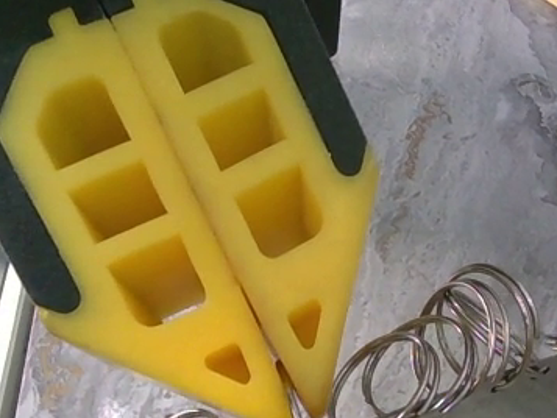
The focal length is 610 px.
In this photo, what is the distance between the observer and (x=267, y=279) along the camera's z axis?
0.08 meters

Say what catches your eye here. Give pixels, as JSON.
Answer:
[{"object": "keyring", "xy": [465, 339]}]

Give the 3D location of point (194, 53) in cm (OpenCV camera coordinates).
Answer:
(-1.2, -2.2, 8.9)

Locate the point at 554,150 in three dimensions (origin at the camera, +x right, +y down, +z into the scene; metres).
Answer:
(0.148, -0.031, 0.321)

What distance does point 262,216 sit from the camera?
3.48 inches

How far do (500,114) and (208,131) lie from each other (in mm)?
294

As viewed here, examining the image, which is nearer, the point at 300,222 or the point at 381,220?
the point at 300,222

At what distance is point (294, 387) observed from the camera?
0.08 m

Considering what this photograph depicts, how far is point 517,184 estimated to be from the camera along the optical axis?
1.012 feet

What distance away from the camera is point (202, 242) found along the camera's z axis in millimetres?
82

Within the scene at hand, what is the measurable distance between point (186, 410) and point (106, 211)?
17.8 centimetres

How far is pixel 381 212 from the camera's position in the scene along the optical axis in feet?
1.00

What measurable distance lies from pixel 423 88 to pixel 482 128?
0.154 feet

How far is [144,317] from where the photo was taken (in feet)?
0.28

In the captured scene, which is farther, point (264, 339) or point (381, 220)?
point (381, 220)

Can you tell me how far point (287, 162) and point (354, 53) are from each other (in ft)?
1.06

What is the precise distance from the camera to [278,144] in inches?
3.35

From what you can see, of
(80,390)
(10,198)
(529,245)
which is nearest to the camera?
(10,198)
